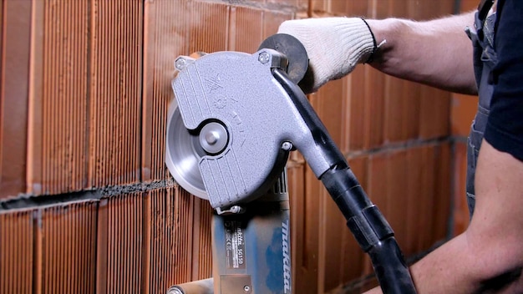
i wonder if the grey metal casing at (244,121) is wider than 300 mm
No
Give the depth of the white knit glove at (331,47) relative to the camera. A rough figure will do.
Roughly 1034 mm
